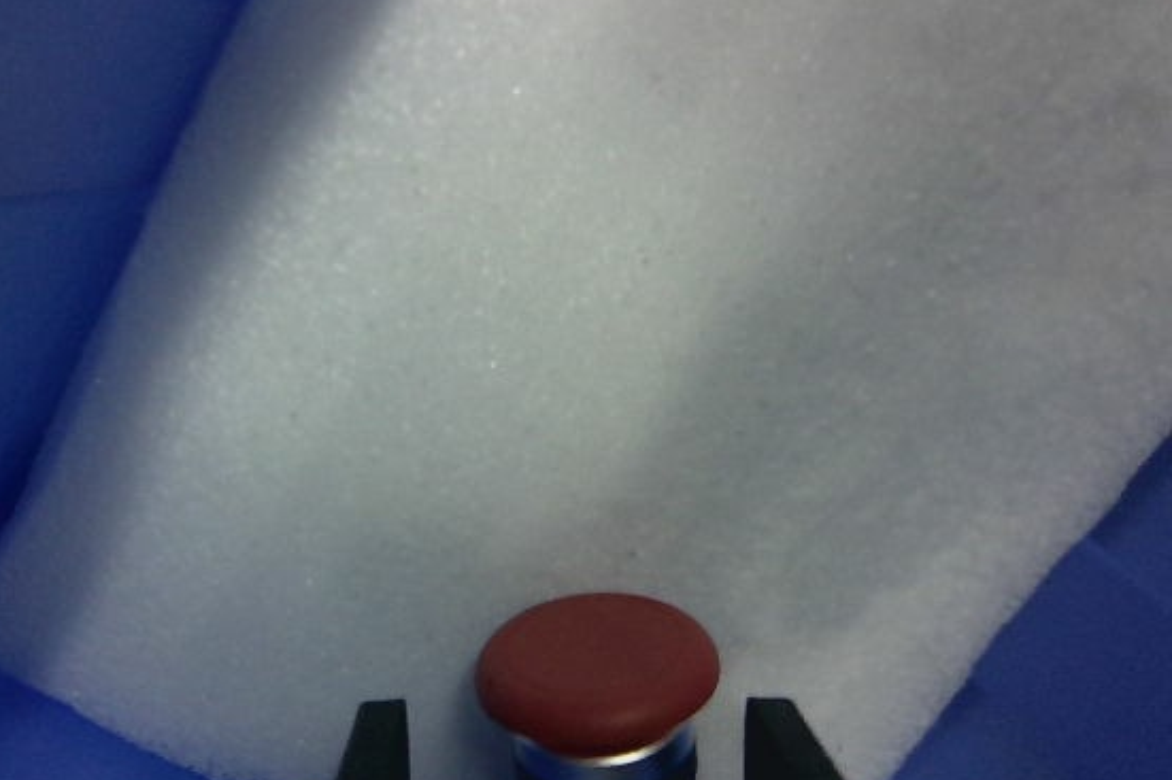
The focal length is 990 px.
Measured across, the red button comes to 4cm.
